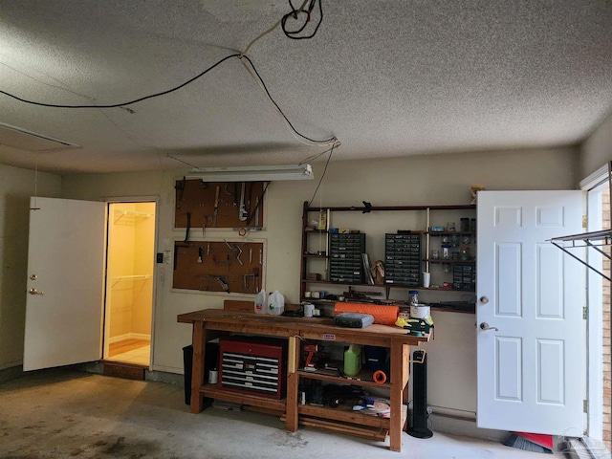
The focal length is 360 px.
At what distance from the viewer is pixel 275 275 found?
3.96 m

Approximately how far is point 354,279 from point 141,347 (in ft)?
12.5

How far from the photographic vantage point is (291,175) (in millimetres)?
3311

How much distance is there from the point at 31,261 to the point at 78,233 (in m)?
0.57

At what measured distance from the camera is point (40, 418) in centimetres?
330

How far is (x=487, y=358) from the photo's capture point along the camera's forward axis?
3.07 meters

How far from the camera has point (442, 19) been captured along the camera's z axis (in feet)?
4.72

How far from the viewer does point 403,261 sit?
341cm

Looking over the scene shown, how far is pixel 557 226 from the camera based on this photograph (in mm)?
2939

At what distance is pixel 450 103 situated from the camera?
2.28m

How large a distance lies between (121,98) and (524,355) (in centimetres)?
358

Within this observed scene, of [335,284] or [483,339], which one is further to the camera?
[335,284]

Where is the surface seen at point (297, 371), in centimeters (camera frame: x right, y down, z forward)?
(-7, 127, 322)

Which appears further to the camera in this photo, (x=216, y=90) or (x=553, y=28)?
(x=216, y=90)

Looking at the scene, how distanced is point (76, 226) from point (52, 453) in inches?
103

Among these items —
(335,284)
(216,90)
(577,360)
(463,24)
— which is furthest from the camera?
(335,284)

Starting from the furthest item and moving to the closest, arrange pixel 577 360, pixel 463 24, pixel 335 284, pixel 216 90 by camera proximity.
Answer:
pixel 335 284 > pixel 577 360 > pixel 216 90 > pixel 463 24

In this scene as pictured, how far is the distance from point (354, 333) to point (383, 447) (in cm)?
95

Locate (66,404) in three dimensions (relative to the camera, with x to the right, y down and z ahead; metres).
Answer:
(-2.41, 1.75, 3.62)

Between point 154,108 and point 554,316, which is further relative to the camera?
point 554,316

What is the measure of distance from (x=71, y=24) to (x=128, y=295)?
5.30 metres

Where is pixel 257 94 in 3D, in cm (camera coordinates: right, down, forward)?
(-29, -82, 218)

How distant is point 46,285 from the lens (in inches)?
166
